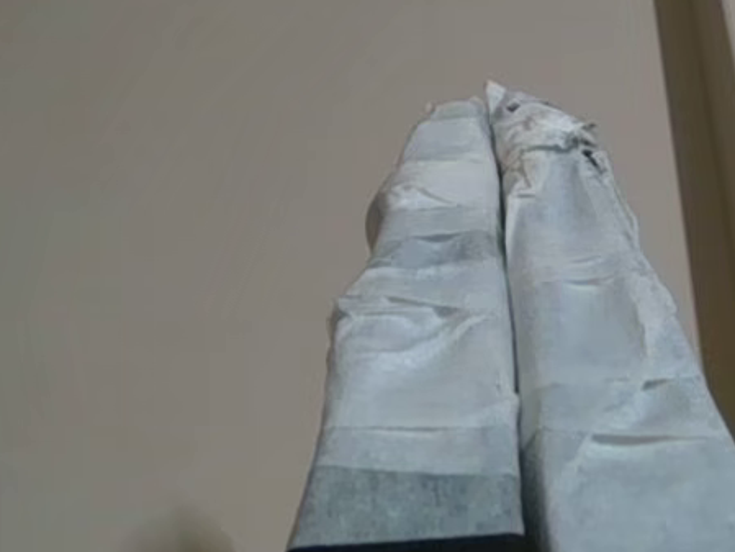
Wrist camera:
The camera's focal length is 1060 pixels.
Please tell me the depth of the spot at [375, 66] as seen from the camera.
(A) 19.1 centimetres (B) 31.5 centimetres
(B) 31.5 centimetres

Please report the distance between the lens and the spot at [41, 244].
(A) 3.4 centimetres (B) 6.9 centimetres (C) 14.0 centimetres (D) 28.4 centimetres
(D) 28.4 centimetres

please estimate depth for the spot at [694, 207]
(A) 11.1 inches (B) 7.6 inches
(A) 11.1 inches

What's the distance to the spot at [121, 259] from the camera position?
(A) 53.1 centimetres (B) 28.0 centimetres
(B) 28.0 centimetres

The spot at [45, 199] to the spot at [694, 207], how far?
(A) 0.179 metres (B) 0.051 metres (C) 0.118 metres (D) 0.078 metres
(A) 0.179 metres

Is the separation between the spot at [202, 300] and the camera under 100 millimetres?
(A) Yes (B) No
(B) No

